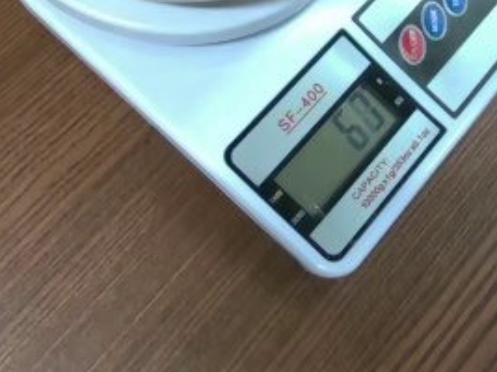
The true width of the display is 0.8 inches.
The true length of the display, not its pixel size, is 2.0 inches.
